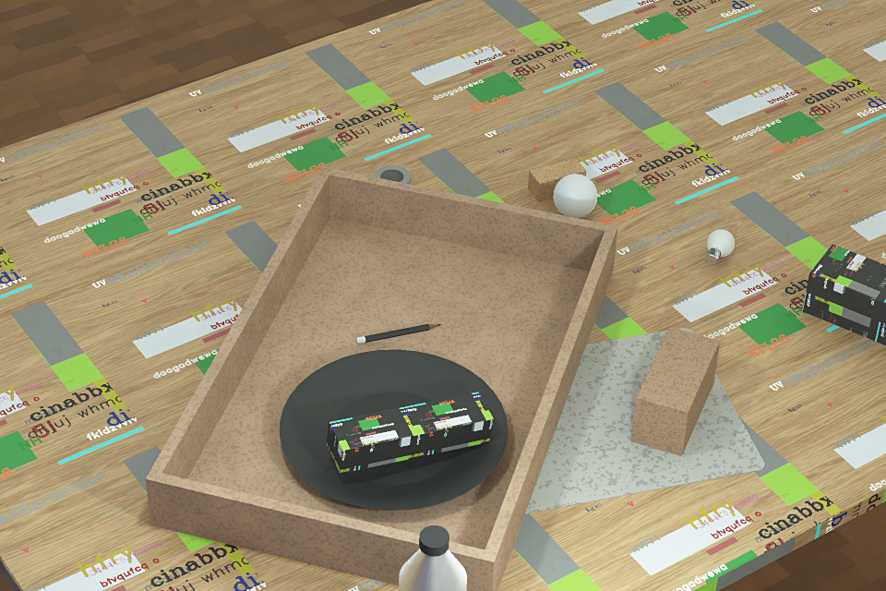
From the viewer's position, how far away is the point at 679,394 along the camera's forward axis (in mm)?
2365

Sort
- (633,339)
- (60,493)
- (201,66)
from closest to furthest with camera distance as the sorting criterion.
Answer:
(60,493)
(633,339)
(201,66)

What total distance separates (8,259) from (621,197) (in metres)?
0.824

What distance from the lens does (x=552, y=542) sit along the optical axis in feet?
7.498

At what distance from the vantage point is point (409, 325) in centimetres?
255.3

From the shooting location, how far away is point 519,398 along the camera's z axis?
245.7cm

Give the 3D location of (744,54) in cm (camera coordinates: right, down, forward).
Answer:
(45.2, -36.2, 303.9)

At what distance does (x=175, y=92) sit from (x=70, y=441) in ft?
2.344

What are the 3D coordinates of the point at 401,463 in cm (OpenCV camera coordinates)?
(-4.8, 19.5, 236.4)

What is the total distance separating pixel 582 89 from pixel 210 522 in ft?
3.307

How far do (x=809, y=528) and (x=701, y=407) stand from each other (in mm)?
213

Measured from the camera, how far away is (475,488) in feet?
7.685

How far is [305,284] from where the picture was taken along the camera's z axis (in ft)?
8.553

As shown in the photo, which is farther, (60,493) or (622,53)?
(622,53)

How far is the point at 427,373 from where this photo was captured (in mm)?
2467

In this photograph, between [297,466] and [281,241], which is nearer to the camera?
[297,466]

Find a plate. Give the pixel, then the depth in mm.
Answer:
(379, 392), 2453 mm

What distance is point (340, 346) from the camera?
252.0 centimetres
